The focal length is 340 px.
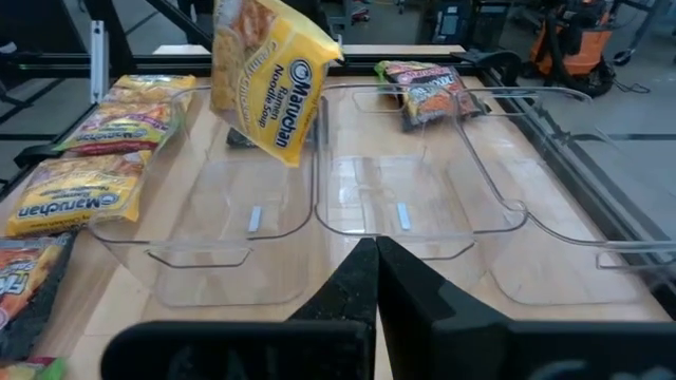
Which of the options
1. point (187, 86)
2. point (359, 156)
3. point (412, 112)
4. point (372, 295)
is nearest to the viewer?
point (372, 295)

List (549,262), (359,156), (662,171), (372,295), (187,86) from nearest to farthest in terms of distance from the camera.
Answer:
(372,295), (549,262), (359,156), (187,86), (662,171)

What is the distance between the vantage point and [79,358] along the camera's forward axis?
278 mm

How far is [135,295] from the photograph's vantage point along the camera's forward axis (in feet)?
1.062

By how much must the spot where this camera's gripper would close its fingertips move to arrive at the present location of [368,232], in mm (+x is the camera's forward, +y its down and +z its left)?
(277, 30, -21)

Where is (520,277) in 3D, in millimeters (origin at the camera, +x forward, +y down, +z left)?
(341, 88, -182)

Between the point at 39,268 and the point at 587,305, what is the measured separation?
519 mm

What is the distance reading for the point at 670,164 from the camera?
1871mm

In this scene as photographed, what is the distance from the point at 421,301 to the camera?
0.064 metres

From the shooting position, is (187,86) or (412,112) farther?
(187,86)

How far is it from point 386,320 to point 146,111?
555 millimetres

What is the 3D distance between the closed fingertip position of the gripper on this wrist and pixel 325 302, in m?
0.048

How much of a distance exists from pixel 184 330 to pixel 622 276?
43.8 cm

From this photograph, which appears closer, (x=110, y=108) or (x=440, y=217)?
(x=440, y=217)

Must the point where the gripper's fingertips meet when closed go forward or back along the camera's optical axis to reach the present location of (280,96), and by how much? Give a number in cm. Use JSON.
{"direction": "forward", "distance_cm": 19.2}

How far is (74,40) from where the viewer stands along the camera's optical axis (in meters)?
2.695

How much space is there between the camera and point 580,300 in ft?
1.053

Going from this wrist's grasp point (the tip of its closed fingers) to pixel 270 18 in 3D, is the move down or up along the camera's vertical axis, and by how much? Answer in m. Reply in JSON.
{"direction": "up", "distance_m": 0.162}

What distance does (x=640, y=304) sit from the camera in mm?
318

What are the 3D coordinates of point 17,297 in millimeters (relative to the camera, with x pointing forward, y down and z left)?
(296, 94, 284)

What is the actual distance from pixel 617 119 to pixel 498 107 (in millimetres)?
2276

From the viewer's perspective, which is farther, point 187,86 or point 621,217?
point 187,86

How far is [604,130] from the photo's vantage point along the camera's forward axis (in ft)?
7.019

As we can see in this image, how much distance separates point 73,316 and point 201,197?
0.174 meters

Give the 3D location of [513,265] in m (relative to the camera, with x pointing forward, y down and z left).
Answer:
(0.352, 0.079, -0.181)

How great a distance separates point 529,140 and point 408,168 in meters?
0.214

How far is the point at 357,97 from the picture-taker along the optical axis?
64.2 centimetres
